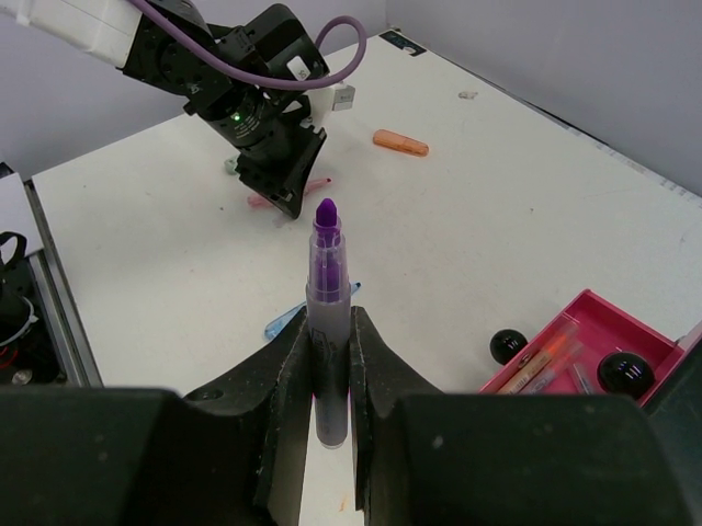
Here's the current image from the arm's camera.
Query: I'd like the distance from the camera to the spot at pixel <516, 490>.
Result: roughly 1.2 in
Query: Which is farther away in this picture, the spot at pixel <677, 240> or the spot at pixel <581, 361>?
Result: the spot at pixel <677, 240>
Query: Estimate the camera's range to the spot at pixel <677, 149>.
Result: roughly 22.1 in
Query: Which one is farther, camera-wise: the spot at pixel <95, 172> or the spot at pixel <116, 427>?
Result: the spot at pixel <95, 172>
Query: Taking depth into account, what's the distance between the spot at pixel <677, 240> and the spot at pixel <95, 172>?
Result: roughly 31.5 in
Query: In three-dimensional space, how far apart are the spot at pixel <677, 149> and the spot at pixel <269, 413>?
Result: roughly 27.2 in
